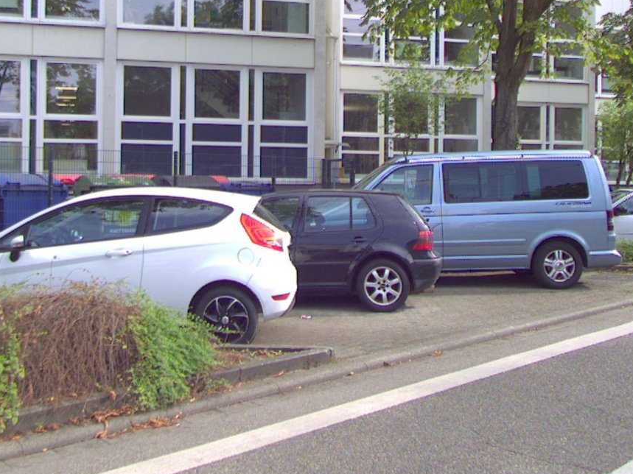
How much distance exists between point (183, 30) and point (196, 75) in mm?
2639

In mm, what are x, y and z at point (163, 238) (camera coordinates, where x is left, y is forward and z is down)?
(1397, 6580, 16)

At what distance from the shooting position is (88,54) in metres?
17.1

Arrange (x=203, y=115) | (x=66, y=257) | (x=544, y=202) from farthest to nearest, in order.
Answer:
(x=203, y=115)
(x=544, y=202)
(x=66, y=257)

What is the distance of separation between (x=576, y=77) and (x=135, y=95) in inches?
654

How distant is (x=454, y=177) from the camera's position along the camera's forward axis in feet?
36.0

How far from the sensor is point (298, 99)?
20.6m

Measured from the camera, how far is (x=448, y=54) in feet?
86.4

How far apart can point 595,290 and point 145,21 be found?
1605 cm

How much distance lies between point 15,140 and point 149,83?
19.8 ft

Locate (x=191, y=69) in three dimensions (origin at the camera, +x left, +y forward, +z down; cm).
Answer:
(316, 1800, -406)

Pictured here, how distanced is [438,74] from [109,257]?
1967 centimetres

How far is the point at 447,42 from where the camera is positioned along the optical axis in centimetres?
2621

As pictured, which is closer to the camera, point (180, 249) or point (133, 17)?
point (180, 249)

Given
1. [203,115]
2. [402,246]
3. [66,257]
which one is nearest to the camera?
[66,257]

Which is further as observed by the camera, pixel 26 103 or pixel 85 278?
pixel 26 103

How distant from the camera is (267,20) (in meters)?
20.7

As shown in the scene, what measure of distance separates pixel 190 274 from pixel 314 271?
2.57m

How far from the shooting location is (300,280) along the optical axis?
24.6 feet

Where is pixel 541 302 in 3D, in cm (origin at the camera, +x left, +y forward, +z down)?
(-270, 933, 75)

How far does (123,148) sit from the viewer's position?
1768 cm

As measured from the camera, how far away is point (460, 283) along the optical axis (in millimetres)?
11313
